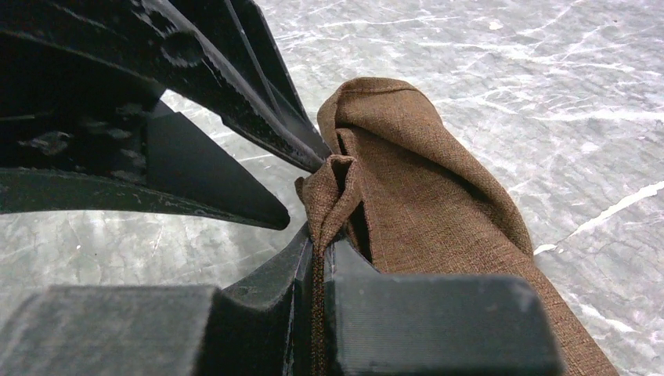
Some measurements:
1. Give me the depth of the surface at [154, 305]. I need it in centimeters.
approximately 3.2 centimeters
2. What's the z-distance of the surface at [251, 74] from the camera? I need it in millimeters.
approximately 115 millimeters
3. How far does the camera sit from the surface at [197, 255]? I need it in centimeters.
approximately 19.0 centimeters
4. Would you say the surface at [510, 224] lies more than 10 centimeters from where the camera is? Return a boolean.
true
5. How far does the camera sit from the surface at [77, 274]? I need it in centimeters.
approximately 19.1 centimeters
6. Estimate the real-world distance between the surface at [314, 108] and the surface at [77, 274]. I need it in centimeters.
approximately 18.2 centimeters
